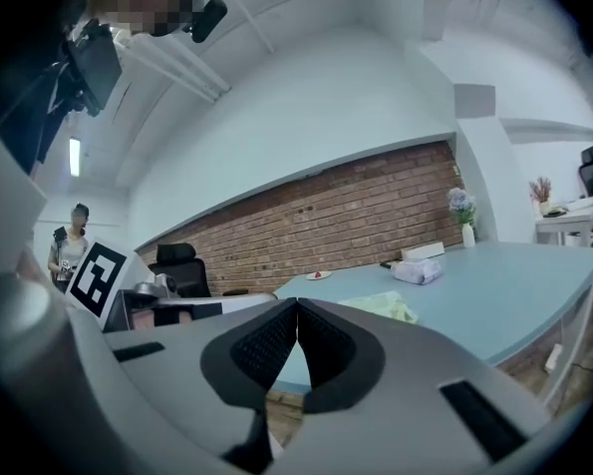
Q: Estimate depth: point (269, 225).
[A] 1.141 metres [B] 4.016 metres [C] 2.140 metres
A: A
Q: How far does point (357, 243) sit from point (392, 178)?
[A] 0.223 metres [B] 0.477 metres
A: B
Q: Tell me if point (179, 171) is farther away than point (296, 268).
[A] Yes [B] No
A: A
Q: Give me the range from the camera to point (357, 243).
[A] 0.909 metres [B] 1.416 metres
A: A
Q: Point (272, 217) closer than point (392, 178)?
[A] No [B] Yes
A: A
